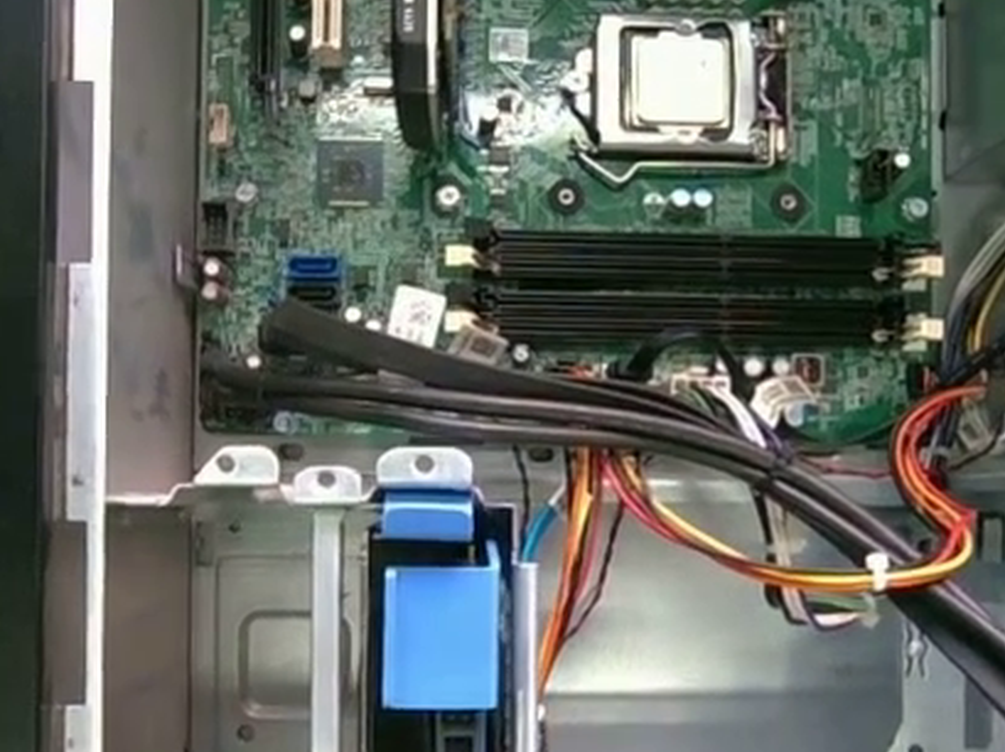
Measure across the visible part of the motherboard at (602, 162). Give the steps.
Actual size ≈ 24.5 cm
Edge pixels: (202, 162), (930, 162)
Size in pixels = 930 - 202 = 728 px
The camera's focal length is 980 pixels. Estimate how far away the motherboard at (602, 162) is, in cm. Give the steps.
Depth = focal length * actual size / size in pixels = 980 * 24.5 / 728 = 33.0 cm
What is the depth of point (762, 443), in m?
0.275
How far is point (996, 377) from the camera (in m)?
0.286
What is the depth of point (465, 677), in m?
0.179
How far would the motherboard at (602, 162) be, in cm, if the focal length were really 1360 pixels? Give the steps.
Depth = focal length * actual size / size in pixels = 1360 * 24.5 / 728 = 45.8 cm
